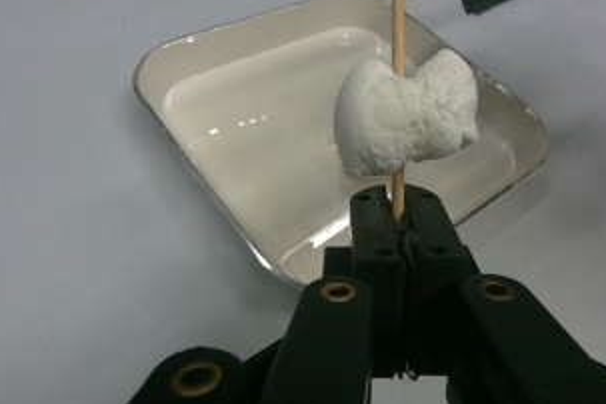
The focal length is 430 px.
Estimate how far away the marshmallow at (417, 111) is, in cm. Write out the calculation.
Physical size ≈ 3.2 cm
Opposite edges: (335, 123), (477, 103)
Apparent size = √((477 - 335)² + (123 - 103)²) = 143 px
Depth = focal length · physical size / apparent size = 430 · 3.2 / 143 = 9.6 cm
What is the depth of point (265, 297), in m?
0.16
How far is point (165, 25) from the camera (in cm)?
23.7
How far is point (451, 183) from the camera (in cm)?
19.8
